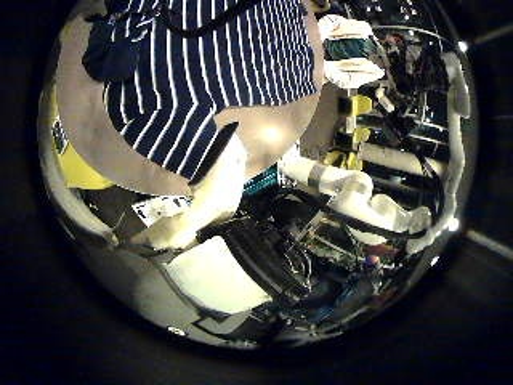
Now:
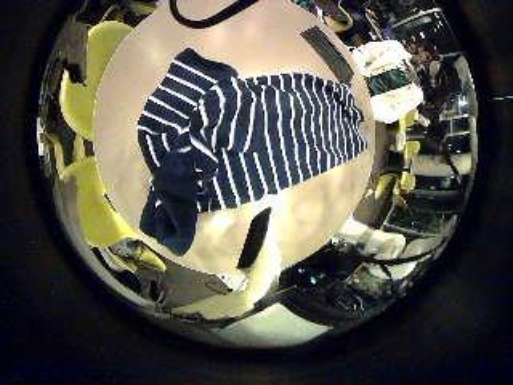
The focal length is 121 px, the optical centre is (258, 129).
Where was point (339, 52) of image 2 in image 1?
out of view
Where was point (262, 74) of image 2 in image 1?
out of view
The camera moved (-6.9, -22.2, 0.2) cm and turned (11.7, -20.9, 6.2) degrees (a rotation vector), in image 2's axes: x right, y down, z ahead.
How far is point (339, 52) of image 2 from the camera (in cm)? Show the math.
Match in image 1: out of view, so can't triangulate
Estimated depth ≈ 34.4 cm
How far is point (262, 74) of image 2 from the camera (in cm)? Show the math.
Match in image 1: out of view, so can't triangulate
Estimated depth ≈ 23.9 cm
